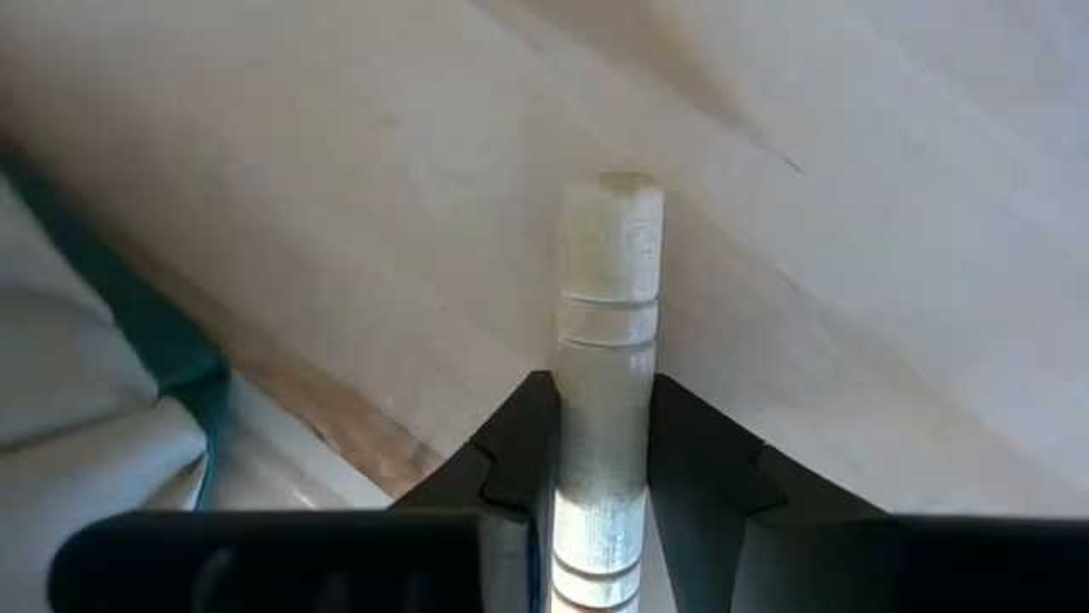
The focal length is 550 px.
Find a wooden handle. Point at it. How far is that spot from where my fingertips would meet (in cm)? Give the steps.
Where the fingertips would meet: at (599, 407), depth: about 11.0 cm
Wooden handle: at (608, 361), depth: about 9.4 cm
Forward = object depth - fingertip depth = 9.4 - 11.0 = -1.6 cm
Right of the fingertips: about 0.0 cm
Down from the fingertips: about -1.0 cm
Straight-line distance = sqrt(forward^2 + right^2 + down^2) = sqrt((-1.6)^2 + 0.0^2 + (-1.0)^2) = 1.9 cm
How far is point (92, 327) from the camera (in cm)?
10.3
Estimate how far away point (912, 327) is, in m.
0.092
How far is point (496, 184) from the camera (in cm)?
10.1
